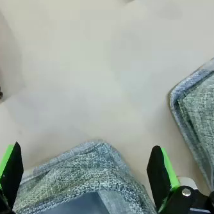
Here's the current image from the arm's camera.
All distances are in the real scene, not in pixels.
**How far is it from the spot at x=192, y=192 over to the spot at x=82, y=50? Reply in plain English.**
18.1 cm or so.

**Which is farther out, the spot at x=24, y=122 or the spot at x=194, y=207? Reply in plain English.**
That would be the spot at x=24, y=122.

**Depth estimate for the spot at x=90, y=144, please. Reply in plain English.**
I'd say 20.1 cm.

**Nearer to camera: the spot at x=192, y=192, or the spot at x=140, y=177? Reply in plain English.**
The closer one is the spot at x=192, y=192.

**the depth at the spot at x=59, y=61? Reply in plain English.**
I'd estimate 22.9 cm.

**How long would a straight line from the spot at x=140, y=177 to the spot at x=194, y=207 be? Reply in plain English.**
Looks like 11.6 cm.

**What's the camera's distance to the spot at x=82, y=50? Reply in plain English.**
23.5 cm from the camera.

